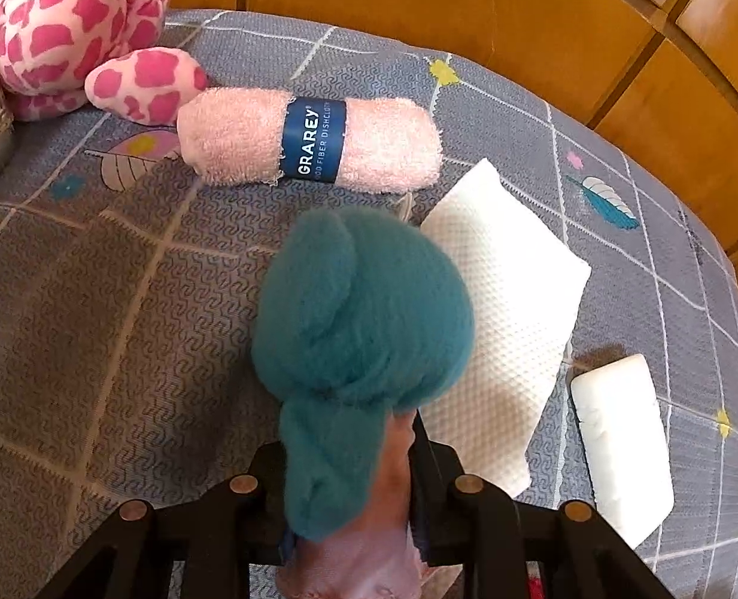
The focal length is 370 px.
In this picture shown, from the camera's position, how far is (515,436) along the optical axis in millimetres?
139

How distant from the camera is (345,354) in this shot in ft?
0.275

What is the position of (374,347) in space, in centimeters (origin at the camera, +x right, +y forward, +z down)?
(0.1, 8.4, 1.1)

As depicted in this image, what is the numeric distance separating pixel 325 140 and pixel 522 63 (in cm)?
28.3

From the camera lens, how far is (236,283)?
5.50 inches

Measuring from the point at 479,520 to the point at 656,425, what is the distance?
157 mm

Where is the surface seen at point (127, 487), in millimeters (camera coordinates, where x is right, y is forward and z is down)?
(-83, 95, 64)

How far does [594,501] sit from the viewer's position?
0.136 metres

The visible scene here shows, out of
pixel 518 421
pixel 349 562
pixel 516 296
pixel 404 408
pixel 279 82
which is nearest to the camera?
pixel 349 562

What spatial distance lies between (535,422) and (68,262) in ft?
0.717

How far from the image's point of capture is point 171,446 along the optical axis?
10.7cm

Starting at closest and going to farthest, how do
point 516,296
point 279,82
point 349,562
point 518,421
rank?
point 349,562 < point 518,421 < point 516,296 < point 279,82

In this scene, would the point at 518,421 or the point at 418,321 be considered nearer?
the point at 418,321

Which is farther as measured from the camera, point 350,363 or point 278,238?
point 278,238

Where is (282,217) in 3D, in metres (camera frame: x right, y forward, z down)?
(-0.038, 0.159, -0.037)

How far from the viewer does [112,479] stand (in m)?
0.094

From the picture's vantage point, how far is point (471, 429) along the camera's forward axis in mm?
136

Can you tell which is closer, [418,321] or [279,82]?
[418,321]

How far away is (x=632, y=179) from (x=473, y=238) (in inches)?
10.16

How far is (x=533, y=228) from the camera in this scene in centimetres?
19.9

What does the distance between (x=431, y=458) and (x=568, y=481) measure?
0.333ft

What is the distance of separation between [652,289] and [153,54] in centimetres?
36.1

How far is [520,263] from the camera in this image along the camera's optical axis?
18.3 cm
